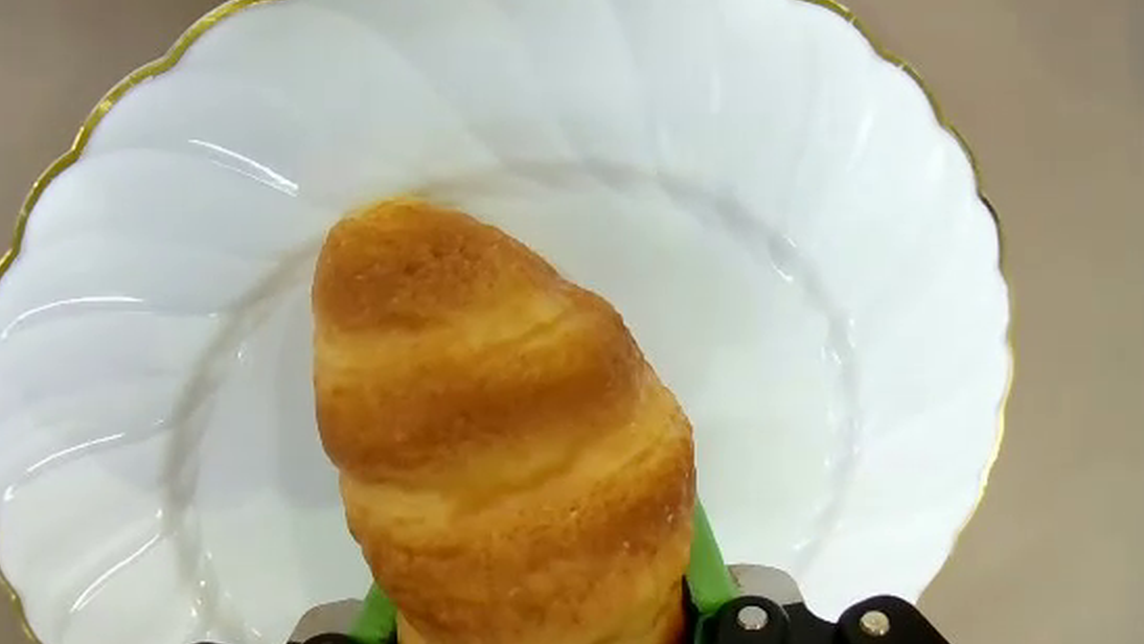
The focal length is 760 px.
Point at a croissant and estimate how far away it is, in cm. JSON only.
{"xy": [505, 438], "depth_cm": 10.2}
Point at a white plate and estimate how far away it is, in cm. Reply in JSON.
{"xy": [682, 124], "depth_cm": 11.6}
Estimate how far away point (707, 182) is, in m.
0.122
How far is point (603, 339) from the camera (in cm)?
11.0
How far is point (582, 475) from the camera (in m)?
0.105
